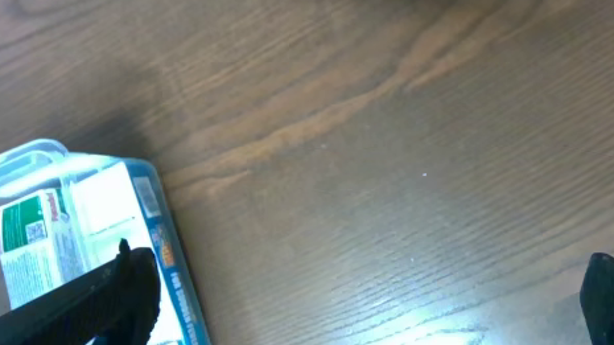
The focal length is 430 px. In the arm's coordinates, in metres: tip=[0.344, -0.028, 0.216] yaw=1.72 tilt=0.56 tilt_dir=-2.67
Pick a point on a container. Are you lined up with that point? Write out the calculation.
Container: pixel (49, 202)
Where the gripper would land: (431, 207)
Gap right in the picture ≈ -0.274 m
Gap up in the picture ≈ 0.002 m
Picture right, in the arm's axes = (cos(yaw), sin(yaw)) = (cos(1.72), sin(1.72)) = (-0.149, 0.989)
Picture up, in the arm's axes = (-sin(yaw), cos(yaw)) = (-0.989, -0.149)
Move = gap right × picture right + gap up × picture up = -0.274 × (-0.149, 0.989) + 0.002 × (-0.989, -0.149) = (0.039, -0.271) m
Target = tip + move = (0.344, -0.028) + (0.039, -0.271) = (0.383, -0.299) m
Distance to move = √(0.039² + (-0.271)²) = 0.274 m
Lined up (within 0.02 m)? 0.274 ≥ 0.02, so no
